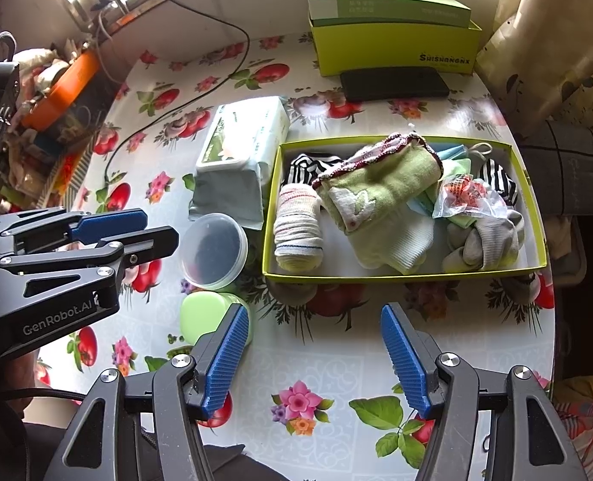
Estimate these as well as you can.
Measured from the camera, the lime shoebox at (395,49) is thirty-one centimetres away.
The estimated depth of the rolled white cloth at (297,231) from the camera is twenty-three centimetres.
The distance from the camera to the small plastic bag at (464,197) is nineteen centimetres.
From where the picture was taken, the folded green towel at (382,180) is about twenty centimetres away.
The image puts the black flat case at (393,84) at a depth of thirty-two centimetres.
